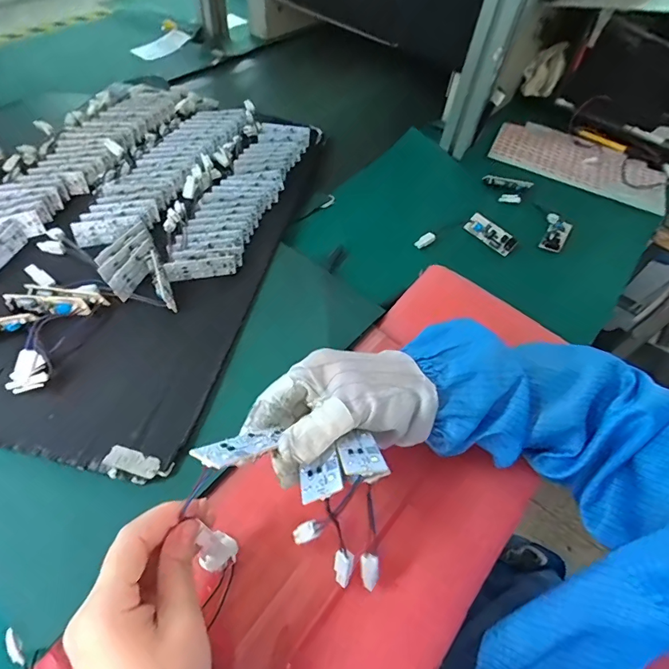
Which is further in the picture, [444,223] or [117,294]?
[444,223]

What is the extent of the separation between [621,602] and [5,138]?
76.0 cm

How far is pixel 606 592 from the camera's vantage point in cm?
25.4

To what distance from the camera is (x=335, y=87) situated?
0.840m

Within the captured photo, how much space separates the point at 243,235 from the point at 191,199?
0.278 feet

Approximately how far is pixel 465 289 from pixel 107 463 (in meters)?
0.359

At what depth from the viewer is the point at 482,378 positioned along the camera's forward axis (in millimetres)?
302

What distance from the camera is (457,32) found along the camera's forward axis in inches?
21.82

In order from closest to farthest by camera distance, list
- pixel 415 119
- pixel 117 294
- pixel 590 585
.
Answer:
pixel 590 585
pixel 117 294
pixel 415 119

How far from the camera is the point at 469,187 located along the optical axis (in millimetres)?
585

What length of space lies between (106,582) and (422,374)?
0.210m

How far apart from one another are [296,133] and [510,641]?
1.944 ft

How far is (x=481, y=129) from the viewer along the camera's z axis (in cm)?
60.2

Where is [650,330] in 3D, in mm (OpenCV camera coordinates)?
(567, -8, 767)

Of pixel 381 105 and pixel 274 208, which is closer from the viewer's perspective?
pixel 274 208

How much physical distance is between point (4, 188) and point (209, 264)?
245 mm

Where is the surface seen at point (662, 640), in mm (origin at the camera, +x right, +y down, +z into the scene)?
(174, 162, 226)

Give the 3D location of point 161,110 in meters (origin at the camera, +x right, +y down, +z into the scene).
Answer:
(-0.233, -0.301, 0.574)

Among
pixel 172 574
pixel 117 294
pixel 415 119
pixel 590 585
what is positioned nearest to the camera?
pixel 172 574

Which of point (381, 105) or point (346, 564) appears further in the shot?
point (381, 105)

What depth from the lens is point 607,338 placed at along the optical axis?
0.804 metres

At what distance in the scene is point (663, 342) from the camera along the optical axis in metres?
1.242

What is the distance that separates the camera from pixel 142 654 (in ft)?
0.649
